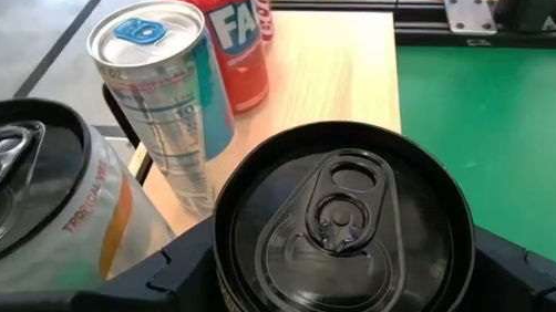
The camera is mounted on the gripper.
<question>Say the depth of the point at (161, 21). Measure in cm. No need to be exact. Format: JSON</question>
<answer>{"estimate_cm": 16}</answer>
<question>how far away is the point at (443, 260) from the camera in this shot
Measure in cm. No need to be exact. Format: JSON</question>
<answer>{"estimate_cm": 8}</answer>
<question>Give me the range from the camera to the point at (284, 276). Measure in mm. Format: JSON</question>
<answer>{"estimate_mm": 75}</answer>
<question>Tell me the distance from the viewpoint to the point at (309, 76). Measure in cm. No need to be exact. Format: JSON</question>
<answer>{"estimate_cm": 33}</answer>
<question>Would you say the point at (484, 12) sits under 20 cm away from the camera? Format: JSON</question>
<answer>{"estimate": false}</answer>
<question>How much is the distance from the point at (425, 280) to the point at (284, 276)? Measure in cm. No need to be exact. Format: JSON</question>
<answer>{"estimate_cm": 3}</answer>
